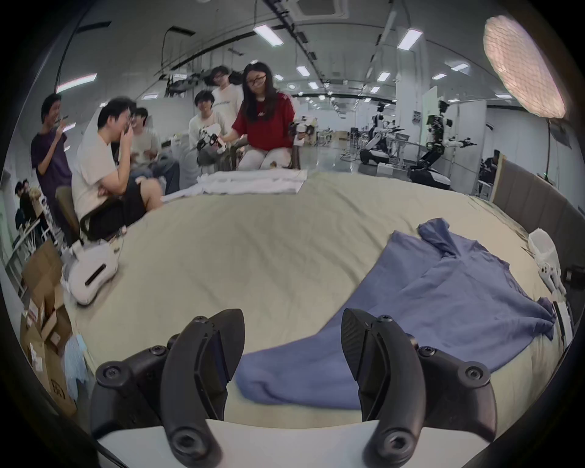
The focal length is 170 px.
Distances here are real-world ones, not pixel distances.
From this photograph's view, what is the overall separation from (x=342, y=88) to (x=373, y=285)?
773.4cm

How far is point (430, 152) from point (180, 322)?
314.1 cm

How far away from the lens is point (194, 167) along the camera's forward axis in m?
2.06

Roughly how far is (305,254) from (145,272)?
37.1 centimetres

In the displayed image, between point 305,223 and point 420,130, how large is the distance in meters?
5.94

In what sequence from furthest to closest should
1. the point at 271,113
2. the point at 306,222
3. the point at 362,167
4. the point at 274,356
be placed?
the point at 362,167 → the point at 271,113 → the point at 306,222 → the point at 274,356

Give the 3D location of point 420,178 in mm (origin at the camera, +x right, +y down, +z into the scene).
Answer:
(1894, -831, 2015)

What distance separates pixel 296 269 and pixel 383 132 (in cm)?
415.9

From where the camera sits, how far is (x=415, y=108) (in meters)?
3.56

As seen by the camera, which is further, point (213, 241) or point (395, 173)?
point (395, 173)

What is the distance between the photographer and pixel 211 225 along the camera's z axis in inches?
17.91

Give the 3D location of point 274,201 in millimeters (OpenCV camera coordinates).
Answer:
(-63, -111, 578)

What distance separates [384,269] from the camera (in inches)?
11.60

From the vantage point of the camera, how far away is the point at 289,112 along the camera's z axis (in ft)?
3.49

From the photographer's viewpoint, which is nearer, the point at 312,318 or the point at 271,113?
the point at 312,318

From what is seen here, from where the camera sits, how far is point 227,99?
5.002 ft

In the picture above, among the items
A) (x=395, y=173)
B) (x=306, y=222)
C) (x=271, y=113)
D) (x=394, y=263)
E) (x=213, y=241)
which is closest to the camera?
(x=394, y=263)

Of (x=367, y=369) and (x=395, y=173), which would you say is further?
(x=395, y=173)

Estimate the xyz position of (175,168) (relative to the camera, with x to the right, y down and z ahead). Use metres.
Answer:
(-1.444, -0.815, 1.696)

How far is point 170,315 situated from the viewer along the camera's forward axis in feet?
0.72

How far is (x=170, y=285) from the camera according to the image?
0.27m

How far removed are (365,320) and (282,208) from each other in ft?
1.54

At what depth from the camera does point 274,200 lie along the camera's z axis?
22.97 inches
